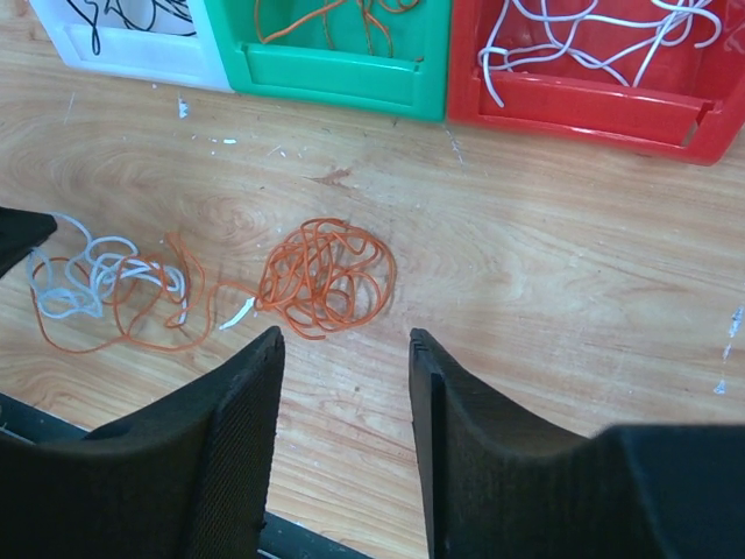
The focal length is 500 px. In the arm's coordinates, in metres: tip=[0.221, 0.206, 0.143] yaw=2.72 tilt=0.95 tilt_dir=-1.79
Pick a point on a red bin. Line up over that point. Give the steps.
Red bin: pixel (675, 117)
Spot straight below the gripper: (425, 324)
Offset right in the image ≈ 0.113 m
Offset up in the image ≈ 0.088 m
Image right, in the arm's axes = (cos(yaw), sin(yaw)) = (cos(2.72), sin(2.72)) = (-0.912, 0.409)
Image up, in the arm's axes = (-sin(yaw), cos(yaw)) = (-0.409, -0.912)
Move = offset right × image right + offset up × image up = 0.113 × (-0.912, 0.409) + 0.088 × (-0.409, -0.912) = (-0.139, -0.034) m
Goal = tip + move = (0.221, 0.206) + (-0.139, -0.034) = (0.082, 0.172) m
Distance to move = √((-0.139)² + (-0.034)²) = 0.143 m
Lined up to begin with (within 0.02 m)? 0.143 ≥ 0.02, so no
